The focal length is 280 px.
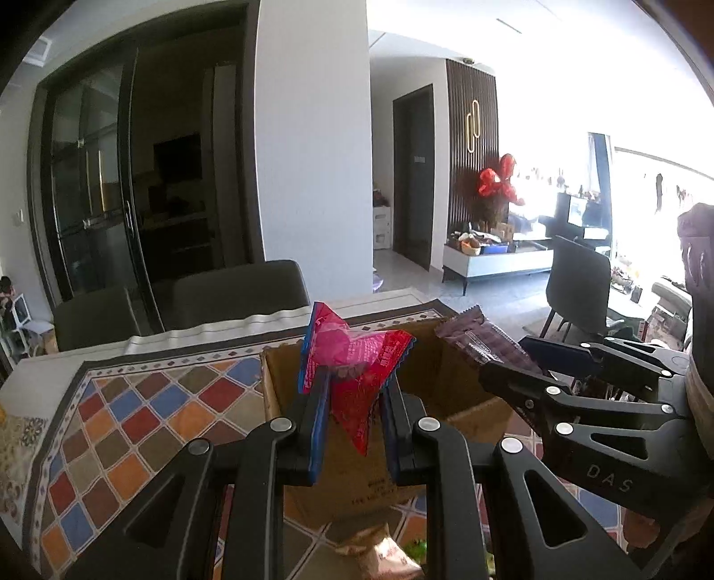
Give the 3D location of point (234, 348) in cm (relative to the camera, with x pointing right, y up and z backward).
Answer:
(-25.3, -9.4, -53.5)

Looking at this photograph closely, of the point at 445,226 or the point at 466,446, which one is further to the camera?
the point at 445,226

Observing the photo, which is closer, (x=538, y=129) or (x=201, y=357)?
(x=201, y=357)

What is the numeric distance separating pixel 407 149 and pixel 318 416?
3.71 m

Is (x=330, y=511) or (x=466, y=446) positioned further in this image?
(x=330, y=511)

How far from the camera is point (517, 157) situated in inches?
92.24

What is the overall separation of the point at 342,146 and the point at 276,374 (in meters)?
1.29

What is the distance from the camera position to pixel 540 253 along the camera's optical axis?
2.58 m

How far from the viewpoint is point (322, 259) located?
4.785ft

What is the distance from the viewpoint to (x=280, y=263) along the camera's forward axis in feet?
2.31

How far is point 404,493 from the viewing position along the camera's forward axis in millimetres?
232

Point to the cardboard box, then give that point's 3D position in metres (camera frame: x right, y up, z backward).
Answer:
[446, 384], at (0.127, -0.110, -0.350)

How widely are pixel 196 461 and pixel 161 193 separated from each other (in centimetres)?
362.8

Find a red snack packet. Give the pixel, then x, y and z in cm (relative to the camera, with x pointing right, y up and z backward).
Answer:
(357, 370), at (0.1, -2.7, -10.9)

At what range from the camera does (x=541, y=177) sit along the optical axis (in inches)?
99.25

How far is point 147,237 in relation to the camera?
2.53 metres

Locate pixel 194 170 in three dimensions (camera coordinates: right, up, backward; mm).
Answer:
(-1881, 1567, -2562)

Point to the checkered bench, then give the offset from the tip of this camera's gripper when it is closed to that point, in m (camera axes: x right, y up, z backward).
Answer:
[134,415], offset (-0.386, -0.162, -0.208)

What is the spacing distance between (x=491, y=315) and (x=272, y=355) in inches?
86.04

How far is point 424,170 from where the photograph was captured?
2.81 metres
